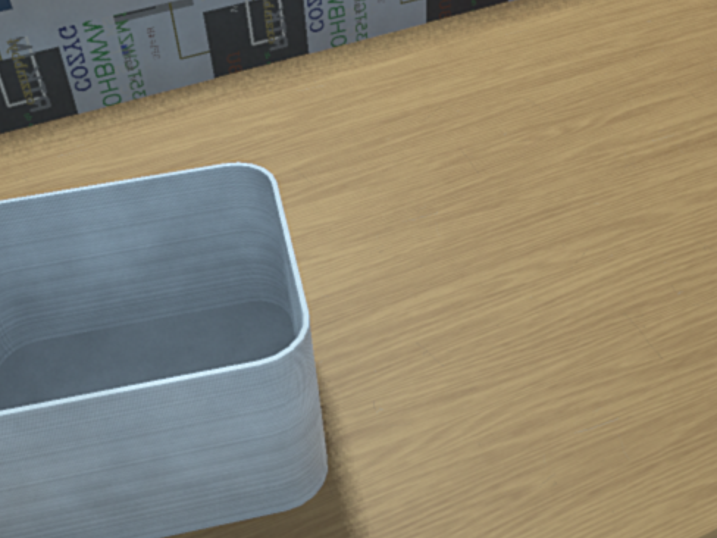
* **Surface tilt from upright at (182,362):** 90°
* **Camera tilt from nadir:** 49°
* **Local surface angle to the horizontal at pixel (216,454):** 90°
